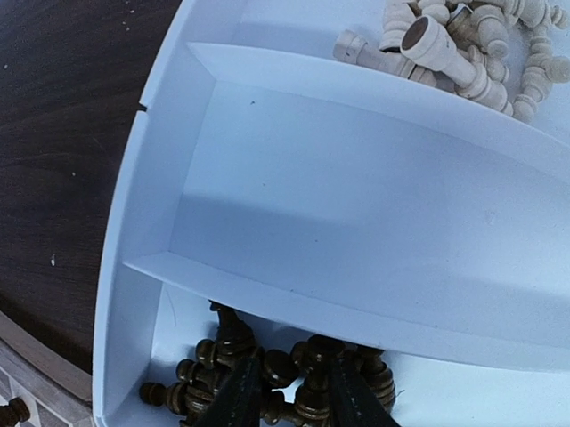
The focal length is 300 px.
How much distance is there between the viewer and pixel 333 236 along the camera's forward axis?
114mm

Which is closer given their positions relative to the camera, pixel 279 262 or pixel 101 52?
pixel 279 262

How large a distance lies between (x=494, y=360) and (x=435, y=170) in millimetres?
75

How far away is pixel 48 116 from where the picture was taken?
0.141m

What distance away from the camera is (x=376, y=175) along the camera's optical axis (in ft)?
0.369

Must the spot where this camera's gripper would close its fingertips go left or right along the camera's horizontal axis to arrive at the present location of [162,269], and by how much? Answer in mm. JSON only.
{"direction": "left", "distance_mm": 46}

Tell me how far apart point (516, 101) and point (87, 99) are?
0.214 metres

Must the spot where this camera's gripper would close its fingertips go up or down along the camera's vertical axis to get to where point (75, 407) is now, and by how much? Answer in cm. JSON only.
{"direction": "down", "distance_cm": 5.0}

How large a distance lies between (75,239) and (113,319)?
0.073 meters

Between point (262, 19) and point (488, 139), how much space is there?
0.111 metres

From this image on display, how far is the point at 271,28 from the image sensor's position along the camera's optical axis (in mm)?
120

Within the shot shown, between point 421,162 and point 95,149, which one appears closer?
point 421,162

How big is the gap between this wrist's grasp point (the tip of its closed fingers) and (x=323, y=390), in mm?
16

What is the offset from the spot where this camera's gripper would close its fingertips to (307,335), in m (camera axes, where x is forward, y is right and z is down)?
(0.023, 0.006, -0.004)

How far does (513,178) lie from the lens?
10.4 centimetres

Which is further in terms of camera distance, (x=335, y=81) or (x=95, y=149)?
(x=95, y=149)

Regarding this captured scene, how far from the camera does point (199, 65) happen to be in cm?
10.4

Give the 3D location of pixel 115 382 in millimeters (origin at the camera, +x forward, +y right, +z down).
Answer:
(96, -71, 71)

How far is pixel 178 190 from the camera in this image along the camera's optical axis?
0.118 metres

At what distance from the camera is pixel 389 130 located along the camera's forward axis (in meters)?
0.111

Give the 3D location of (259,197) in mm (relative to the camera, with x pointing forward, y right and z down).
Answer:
(118, -12, -5)

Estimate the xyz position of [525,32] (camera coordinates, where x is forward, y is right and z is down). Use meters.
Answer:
(0.100, 0.118, -0.090)

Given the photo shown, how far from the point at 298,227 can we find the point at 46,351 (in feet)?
0.586

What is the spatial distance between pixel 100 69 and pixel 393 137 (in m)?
0.160

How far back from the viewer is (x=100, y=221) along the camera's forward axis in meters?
0.133
